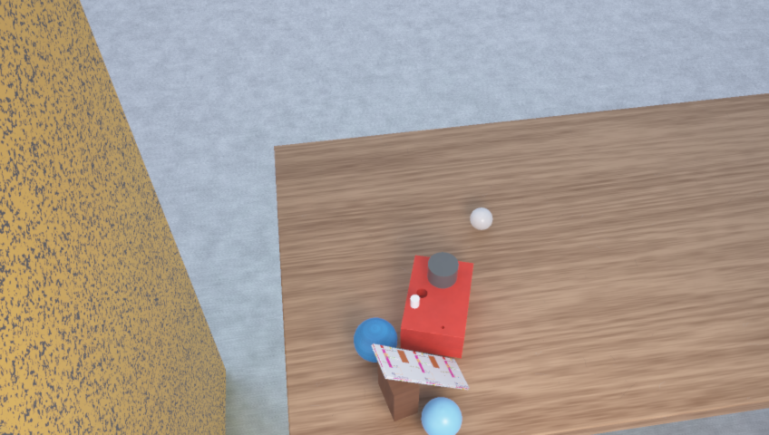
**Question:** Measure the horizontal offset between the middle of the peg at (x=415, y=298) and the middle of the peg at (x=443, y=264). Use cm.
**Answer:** 7.0 cm.

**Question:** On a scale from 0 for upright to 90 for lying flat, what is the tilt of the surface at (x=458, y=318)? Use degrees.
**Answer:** 90 degrees.

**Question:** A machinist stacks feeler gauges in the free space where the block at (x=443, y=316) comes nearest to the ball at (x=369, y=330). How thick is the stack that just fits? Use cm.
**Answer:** 0.5 cm.

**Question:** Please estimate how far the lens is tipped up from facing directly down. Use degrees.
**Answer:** 41 degrees.

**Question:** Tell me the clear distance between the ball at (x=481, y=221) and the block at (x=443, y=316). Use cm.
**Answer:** 11.2 cm.

